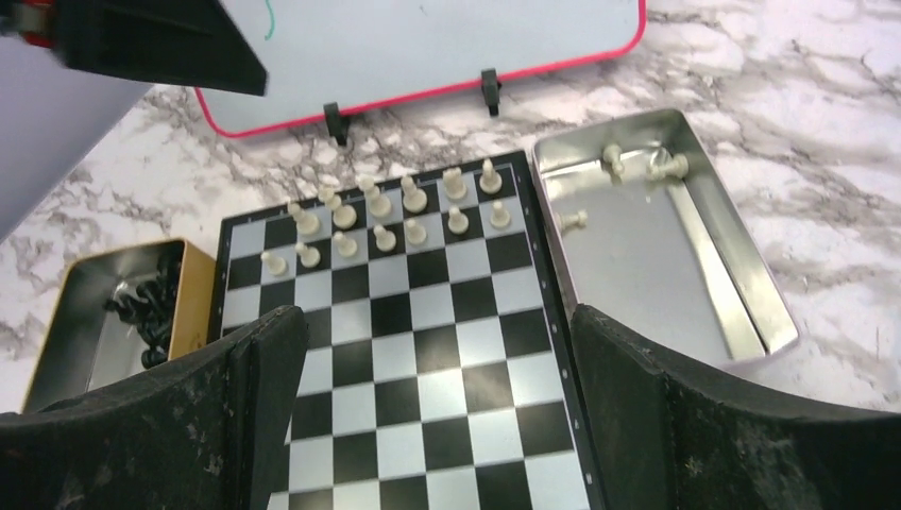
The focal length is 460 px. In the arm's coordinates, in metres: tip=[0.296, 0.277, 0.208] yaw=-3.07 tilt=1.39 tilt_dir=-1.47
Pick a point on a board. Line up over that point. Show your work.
Board: at (436, 419)
Spot straight below the gripper: (499, 417)
Gap right in the picture: about -0.042 m
Gap up in the picture: about 0.001 m
Picture right, in the arm's axes = (cos(yaw), sin(yaw)) = (cos(-3.07), sin(-3.07)) = (-0.997, -0.072)
Picture up, in the arm's axes = (-sin(yaw), cos(yaw)) = (0.072, -0.997)
Move = gap right * picture right + gap up * picture up = -0.042 * (-0.997, -0.072) + 0.001 * (0.072, -0.997) = (0.042, 0.002) m
New position = tip + move = (0.296, 0.277) + (0.042, 0.002) = (0.338, 0.279) m
Length of the move = sqrt(0.042^2 + 0.002^2) = 0.042 m
Lined up before the move (within 0.02 m)? 0.042 >= 0.02, so no
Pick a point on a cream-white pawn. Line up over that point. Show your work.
Cream-white pawn: at (418, 234)
Spot straight below the gripper: (499, 417)
Gap right in the picture: about -0.055 m
Gap up in the picture: about 0.139 m
Picture right, in the arm's axes = (cos(yaw), sin(yaw)) = (cos(-3.07), sin(-3.07)) = (-0.997, -0.072)
Picture up, in the arm's axes = (-sin(yaw), cos(yaw)) = (0.072, -0.997)
Move = gap right * picture right + gap up * picture up = -0.055 * (-0.997, -0.072) + 0.139 * (0.072, -0.997) = (0.065, -0.135) m
New position = tip + move = (0.296, 0.277) + (0.065, -0.135) = (0.361, 0.142) m
Length of the move = sqrt(0.065^2 + (-0.135)^2) = 0.150 m
Lined up before the move (within 0.02 m)? 0.150 >= 0.02, so no
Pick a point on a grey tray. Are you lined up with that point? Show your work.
Grey tray: at (661, 260)
Spot straight below the gripper: (499, 417)
Gap right in the picture: about 0.125 m
Gap up in the picture: about 0.106 m
Picture right, in the arm's axes = (cos(yaw), sin(yaw)) = (cos(-3.07), sin(-3.07)) = (-0.997, -0.072)
Picture up, in the arm's axes = (-sin(yaw), cos(yaw)) = (0.072, -0.997)
Move = gap right * picture right + gap up * picture up = 0.125 * (-0.997, -0.072) + 0.106 * (0.072, -0.997) = (-0.117, -0.115) m
New position = tip + move = (0.296, 0.277) + (-0.117, -0.115) = (0.179, 0.162) m
Length of the move = sqrt((-0.117)^2 + (-0.115)^2) = 0.164 m
Lined up (within 0.02 m)? 0.164 >= 0.02, so no
